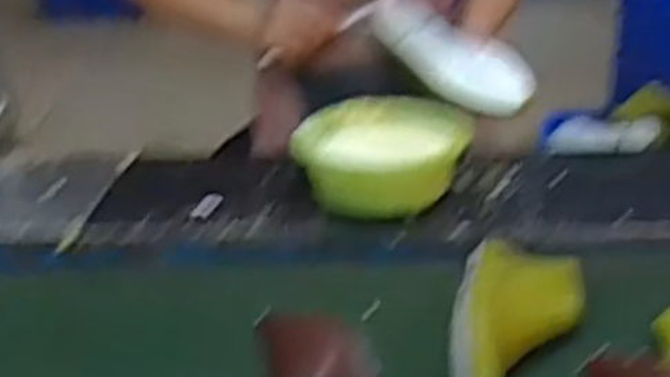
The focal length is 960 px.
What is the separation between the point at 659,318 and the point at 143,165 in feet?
2.180

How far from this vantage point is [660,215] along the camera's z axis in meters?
1.034

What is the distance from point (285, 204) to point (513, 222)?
26.0 cm

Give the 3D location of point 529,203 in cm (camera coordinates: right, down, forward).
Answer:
(22.5, 1.6, 109.3)

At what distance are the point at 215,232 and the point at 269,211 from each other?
66mm

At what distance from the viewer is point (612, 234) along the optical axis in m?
1.015

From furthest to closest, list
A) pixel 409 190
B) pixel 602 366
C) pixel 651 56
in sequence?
pixel 651 56, pixel 409 190, pixel 602 366

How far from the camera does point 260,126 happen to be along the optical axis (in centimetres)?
138.9

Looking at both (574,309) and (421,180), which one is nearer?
(574,309)

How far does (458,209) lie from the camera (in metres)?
1.071

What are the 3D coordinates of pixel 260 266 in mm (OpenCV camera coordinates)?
(-79, 85, 1035)

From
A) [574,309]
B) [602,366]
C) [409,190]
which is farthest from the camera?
[409,190]

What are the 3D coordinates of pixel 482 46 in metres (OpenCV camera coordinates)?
(0.179, -0.172, 1.167)

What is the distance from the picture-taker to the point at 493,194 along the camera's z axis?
111.3 centimetres

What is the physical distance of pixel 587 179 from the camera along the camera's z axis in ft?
3.734

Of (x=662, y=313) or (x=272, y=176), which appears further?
(x=272, y=176)

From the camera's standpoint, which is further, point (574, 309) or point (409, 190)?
point (409, 190)

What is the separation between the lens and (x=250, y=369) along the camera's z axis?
0.881 metres

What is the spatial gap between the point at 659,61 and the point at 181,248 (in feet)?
5.673

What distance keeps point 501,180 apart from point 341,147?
0.201 meters

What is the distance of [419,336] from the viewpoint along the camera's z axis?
919 mm

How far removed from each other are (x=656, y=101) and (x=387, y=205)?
922 millimetres

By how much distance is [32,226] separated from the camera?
3.646 feet
